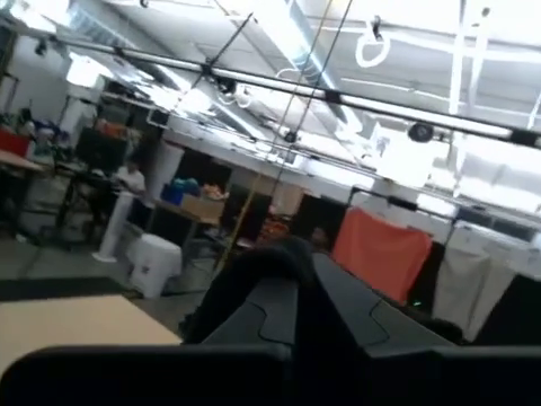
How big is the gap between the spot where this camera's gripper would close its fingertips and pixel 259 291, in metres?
0.03

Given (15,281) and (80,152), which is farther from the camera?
(80,152)

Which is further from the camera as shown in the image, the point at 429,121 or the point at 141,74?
the point at 141,74

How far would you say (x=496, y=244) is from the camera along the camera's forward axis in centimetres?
447.6

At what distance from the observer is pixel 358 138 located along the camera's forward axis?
477.2 cm

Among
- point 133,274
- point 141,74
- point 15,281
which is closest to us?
point 15,281

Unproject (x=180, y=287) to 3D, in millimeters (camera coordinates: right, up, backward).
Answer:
(-1035, -969, -4198)

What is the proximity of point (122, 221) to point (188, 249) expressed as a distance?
92.3 cm

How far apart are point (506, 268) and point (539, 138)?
2605 mm

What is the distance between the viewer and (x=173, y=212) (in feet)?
13.74

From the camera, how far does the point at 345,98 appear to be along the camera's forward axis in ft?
9.02

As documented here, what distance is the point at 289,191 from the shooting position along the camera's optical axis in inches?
189.15

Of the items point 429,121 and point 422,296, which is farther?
point 422,296

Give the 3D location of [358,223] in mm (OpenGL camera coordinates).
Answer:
(1048, -248, -4363)

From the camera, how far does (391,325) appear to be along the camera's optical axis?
0.210 ft

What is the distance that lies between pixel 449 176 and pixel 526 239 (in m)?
1.16

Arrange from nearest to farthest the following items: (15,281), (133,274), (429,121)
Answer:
1. (429,121)
2. (15,281)
3. (133,274)

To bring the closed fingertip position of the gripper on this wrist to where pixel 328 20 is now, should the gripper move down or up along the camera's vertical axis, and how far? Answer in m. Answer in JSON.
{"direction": "up", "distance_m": 1.632}

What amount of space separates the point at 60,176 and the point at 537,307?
218.91 inches

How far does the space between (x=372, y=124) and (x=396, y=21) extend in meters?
1.82

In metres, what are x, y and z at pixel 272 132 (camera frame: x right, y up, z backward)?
(0.019, 0.933, -4.864)

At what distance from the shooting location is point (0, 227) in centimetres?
392.2

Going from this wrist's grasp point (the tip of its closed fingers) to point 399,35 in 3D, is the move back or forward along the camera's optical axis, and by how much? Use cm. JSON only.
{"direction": "forward", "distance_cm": 296.9}

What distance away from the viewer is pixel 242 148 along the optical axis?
191.50 inches

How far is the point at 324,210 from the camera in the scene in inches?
175.01

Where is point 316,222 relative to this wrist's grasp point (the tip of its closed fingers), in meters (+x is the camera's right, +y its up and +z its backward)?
(0.534, -0.217, -4.285)

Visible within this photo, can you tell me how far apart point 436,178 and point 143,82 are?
4080 millimetres
